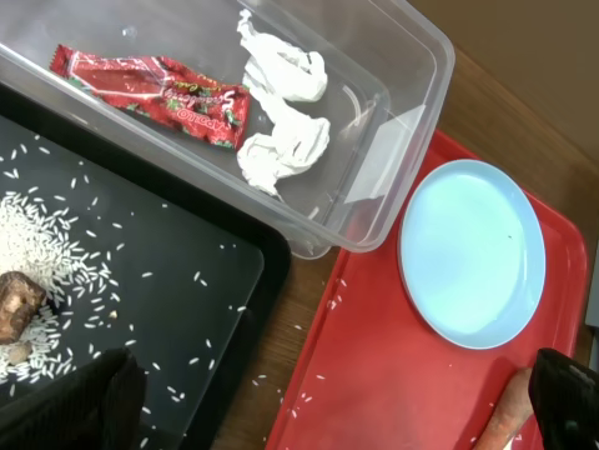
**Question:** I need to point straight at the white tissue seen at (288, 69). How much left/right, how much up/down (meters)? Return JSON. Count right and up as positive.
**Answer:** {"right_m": -0.038, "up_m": 0.043}

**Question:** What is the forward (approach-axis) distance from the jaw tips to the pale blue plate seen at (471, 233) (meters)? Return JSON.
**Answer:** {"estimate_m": 0.302}

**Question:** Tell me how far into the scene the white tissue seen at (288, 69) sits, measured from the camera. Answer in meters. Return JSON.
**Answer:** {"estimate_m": 0.321}

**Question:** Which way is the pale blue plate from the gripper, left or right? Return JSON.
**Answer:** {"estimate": "right"}

